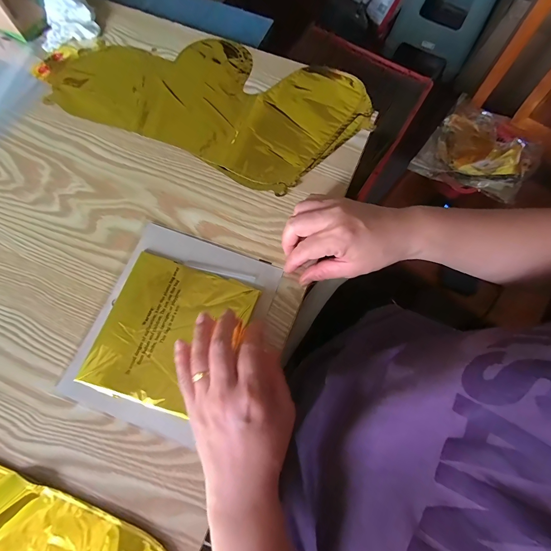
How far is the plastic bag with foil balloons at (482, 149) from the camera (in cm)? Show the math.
Edges: (434, 130), (524, 181)
Actual size ≈ 23.5 cm
Apparent size = sqrt((524 - 434)^2 + (181 - 130)^2) = 103 px
Focal length ≈ 310 px
Distance from the camera = focal length * actual size / apparent size = 310 * 23.5 / 103 = 70.7 cm
